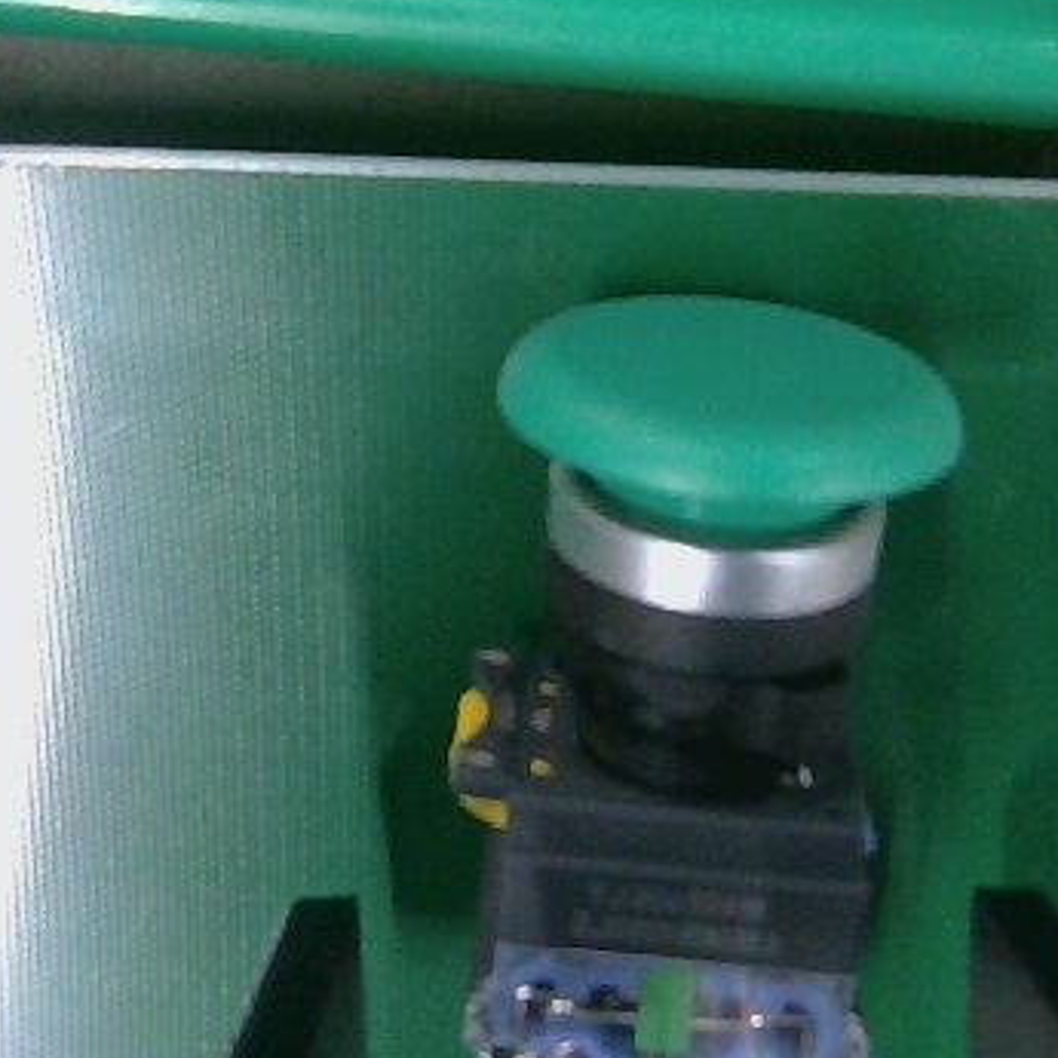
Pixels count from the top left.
Looking at this photo, what's the depth of the green-capped button? Answer in cm. Leave out the unit. 11.8
Please estimate the real-world length of the green-capped button, taking its longest visible dimension. Answer in cm. Leave out the unit. 3.9
